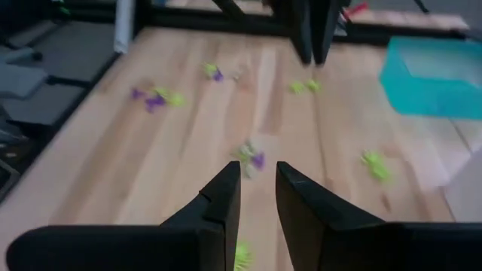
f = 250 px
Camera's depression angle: 50°
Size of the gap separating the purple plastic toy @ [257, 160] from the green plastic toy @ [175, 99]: 14.8 centimetres
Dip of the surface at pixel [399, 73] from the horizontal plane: 84°
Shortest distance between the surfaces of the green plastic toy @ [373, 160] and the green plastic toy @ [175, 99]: 27.5 centimetres
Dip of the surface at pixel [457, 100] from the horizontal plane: 87°
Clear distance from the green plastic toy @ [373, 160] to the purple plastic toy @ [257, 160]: 13.2 centimetres
